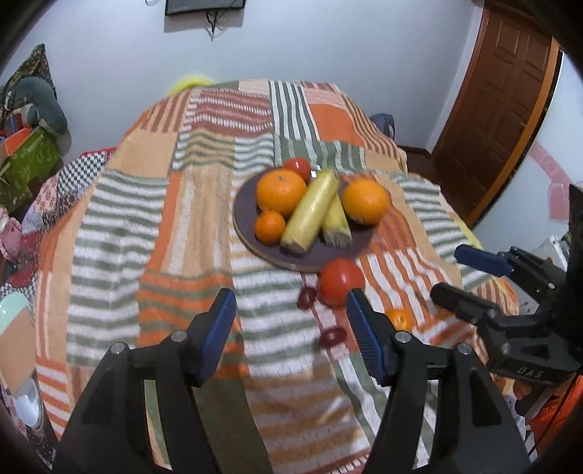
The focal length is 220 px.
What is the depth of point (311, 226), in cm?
24.7
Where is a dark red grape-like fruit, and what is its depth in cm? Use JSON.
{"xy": [332, 336], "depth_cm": 18.6}
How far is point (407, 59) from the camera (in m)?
1.099
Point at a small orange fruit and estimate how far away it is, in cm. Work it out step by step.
Position in the image: (270, 224)
Edge pixels: (261, 242), (277, 212)
Span in the image = √((277 − 261)² + (242 − 212)²) = 34 px
Actual span ≈ 4.0 cm
Depth = focal length × actual span ÷ span in the image = 220 × 4.0 ÷ 34 = 25.9 cm
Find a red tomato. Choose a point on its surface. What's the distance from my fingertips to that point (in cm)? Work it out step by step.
Where the fingertips would meet: at (292, 293), depth ≈ 13.1 cm
Red tomato: at (341, 275), depth ≈ 20.7 cm
Ahead = object depth − fingertip depth = 20.7 − 13.1 = 7.6 cm
Right of the fingertips ≈ 4.7 cm
Down from the fingertips ≈ 0.4 cm
Total distance = √(ahead² + right² + down²) = √(7.6² + 4.7² + 0.4²) = 8.9 cm
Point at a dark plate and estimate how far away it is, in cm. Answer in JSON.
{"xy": [246, 211], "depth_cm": 28.6}
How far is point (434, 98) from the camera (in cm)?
142.7
